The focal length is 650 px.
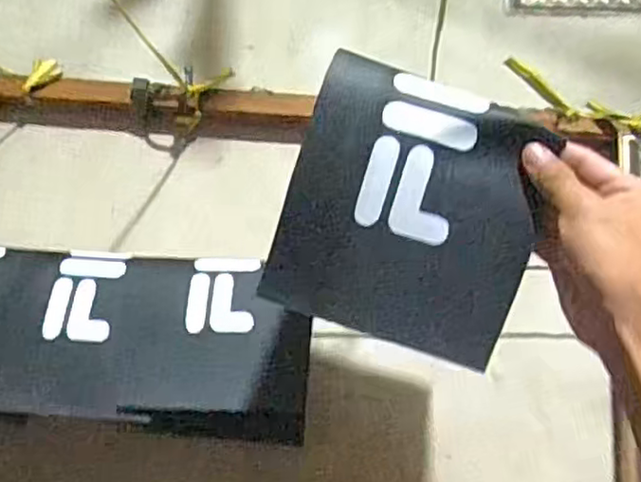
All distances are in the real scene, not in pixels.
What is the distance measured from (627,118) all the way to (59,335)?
55.8 cm

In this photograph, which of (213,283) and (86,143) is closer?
(213,283)

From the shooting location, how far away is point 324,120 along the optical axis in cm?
39.8

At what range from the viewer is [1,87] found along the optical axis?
2.440 ft

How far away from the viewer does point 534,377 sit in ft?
1.994

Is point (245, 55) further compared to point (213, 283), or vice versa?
point (245, 55)

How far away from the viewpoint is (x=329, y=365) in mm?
614

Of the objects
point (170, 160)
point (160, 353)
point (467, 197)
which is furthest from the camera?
point (170, 160)

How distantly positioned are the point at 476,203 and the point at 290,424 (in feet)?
0.912

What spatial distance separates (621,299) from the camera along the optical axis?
333 millimetres

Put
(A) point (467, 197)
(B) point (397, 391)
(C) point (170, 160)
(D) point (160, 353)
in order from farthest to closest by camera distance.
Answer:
(C) point (170, 160) > (B) point (397, 391) > (D) point (160, 353) > (A) point (467, 197)

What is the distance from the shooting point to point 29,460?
55.5 cm

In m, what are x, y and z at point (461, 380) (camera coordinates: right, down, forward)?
(0.133, 0.132, 0.616)

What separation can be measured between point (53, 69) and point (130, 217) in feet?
0.636

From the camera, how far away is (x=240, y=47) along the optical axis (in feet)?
2.493

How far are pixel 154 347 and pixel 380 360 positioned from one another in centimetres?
21.1

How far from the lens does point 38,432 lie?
0.562 meters

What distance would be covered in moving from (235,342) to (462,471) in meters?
0.241

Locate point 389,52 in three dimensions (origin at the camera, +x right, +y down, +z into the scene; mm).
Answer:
(78, -212, 738)

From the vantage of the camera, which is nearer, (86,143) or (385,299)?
(385,299)

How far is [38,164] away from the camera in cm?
72.1

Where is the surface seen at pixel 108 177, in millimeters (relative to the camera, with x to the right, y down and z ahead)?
(-232, -69, 715)
